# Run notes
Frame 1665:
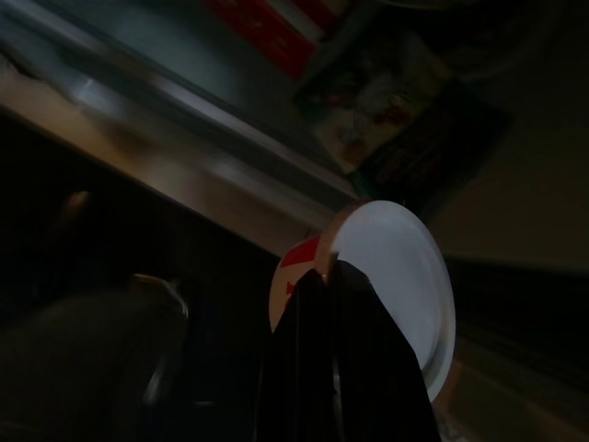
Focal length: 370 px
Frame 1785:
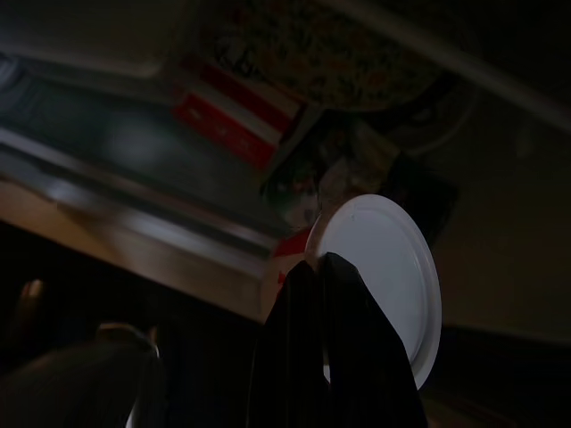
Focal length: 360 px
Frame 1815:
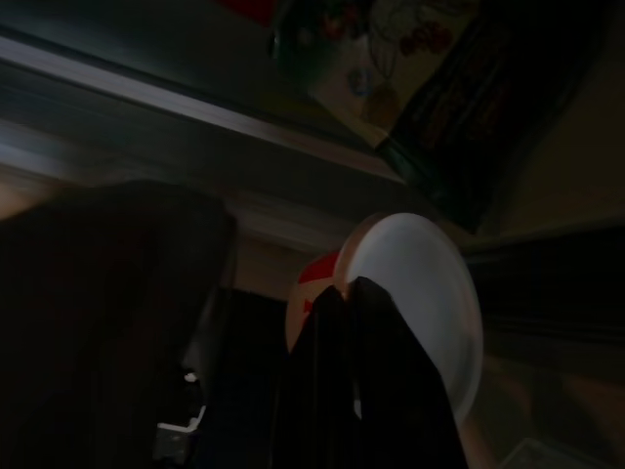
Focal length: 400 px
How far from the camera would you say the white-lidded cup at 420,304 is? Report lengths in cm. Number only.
13.9
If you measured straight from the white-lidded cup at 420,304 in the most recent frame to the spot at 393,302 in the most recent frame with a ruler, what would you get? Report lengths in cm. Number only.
5.3
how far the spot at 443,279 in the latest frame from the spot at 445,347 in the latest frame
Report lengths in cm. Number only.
2.4
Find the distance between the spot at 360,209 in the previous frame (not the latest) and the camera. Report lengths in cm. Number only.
13.2
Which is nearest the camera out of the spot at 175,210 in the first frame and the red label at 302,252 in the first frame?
red label at 302,252 in the first frame
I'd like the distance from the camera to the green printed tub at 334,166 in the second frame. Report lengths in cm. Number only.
34.2
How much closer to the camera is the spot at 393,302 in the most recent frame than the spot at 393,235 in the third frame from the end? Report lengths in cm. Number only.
4.7
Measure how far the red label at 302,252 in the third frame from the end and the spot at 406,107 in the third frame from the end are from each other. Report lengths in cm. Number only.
22.7
